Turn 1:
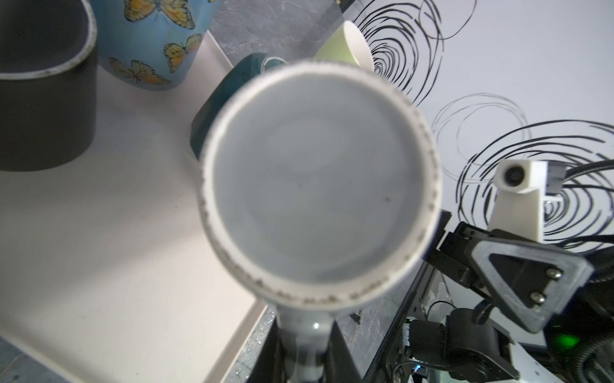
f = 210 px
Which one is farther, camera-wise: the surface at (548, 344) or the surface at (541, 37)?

The surface at (541, 37).

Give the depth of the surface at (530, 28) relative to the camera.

17.0 inches.

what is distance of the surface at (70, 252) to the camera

5.9 inches.

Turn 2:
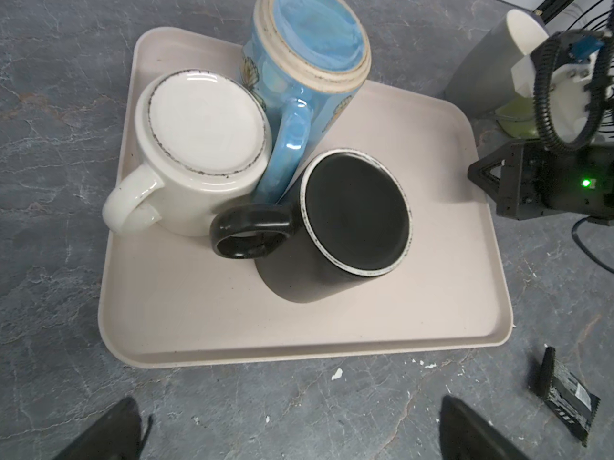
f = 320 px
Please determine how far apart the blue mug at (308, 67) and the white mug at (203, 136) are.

2.9 inches.

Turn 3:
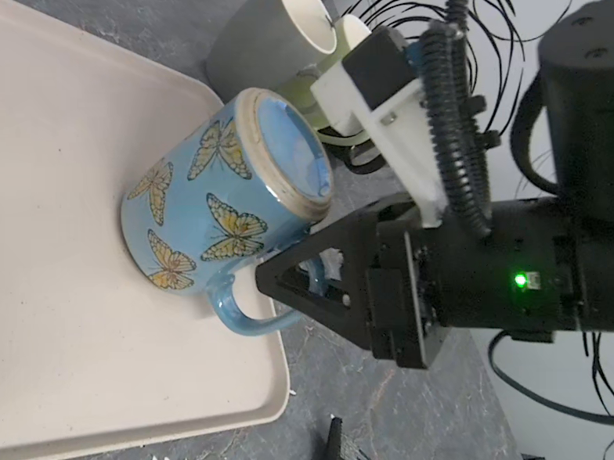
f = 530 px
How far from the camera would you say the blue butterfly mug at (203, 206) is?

11.7 inches.

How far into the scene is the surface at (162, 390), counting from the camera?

12.5 inches.

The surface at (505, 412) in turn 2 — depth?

12.6 inches.

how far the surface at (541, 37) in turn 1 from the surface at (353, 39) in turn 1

15.4 inches.

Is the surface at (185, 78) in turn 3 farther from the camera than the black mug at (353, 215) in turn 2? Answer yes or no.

Yes.

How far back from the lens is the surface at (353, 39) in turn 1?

14.4 inches.

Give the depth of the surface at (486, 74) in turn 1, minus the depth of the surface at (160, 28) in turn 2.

8.1 inches.

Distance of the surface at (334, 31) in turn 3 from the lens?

19.3 inches.

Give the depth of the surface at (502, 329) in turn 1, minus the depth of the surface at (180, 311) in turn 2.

3.8 inches.

